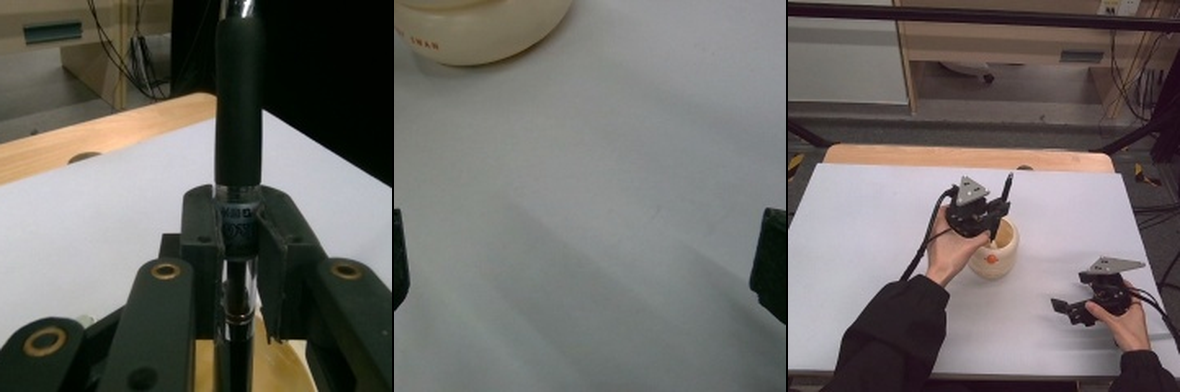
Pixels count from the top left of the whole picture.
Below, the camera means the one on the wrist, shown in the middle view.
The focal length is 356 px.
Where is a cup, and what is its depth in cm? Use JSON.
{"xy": [478, 28], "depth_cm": 16.2}
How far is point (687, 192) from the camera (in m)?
0.130
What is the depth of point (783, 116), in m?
0.139
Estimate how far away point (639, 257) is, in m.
0.121
